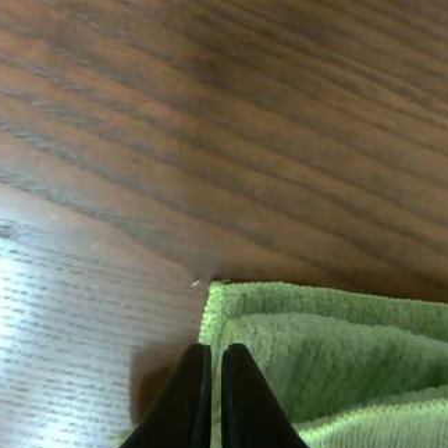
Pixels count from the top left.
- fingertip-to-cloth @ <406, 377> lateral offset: 3.0 inches right
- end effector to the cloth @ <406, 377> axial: 2.3 inches
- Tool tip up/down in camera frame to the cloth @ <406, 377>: Down
